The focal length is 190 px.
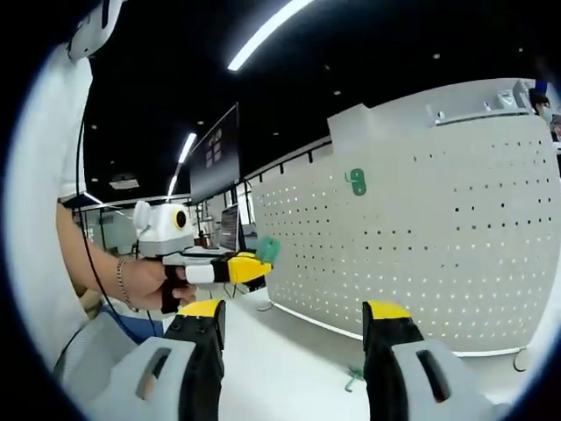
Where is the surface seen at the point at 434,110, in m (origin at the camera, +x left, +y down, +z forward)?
(-1.934, -1.415, 1.635)

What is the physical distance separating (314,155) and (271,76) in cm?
213.8

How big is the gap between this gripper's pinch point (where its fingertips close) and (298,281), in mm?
327

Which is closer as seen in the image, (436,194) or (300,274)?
(436,194)

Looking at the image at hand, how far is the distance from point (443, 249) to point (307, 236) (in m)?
0.27

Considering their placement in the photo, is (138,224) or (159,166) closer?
(138,224)

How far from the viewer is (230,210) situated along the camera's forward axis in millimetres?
941

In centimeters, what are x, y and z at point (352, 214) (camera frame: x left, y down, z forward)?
(-10.6, -0.2, 30.6)

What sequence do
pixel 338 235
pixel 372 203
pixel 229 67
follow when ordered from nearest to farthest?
pixel 372 203 → pixel 338 235 → pixel 229 67

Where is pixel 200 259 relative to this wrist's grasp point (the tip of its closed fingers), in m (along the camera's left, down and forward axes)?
(0.118, -0.004, 0.068)

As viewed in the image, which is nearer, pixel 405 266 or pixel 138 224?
pixel 138 224

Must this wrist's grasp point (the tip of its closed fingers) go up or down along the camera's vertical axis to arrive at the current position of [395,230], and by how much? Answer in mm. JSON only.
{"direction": "up", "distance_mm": 33}

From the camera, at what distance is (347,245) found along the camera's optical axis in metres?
0.32

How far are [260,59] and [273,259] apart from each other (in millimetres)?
2430

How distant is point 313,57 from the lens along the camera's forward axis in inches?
65.92

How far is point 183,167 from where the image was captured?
3.88 metres

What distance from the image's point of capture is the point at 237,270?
190 mm

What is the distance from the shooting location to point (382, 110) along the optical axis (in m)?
2.30

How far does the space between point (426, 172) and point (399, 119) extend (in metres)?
2.76

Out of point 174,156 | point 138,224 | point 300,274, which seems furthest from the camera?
point 174,156

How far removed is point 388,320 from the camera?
71mm

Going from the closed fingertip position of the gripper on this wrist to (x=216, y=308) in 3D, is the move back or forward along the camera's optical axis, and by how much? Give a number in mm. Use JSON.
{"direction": "back", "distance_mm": 29}

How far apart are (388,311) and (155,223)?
249mm

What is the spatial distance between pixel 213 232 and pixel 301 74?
12.282ft

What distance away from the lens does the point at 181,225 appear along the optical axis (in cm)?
21.8

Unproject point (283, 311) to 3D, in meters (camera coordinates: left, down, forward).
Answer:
(0.022, 0.280, 0.490)

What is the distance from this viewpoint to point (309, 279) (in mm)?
405
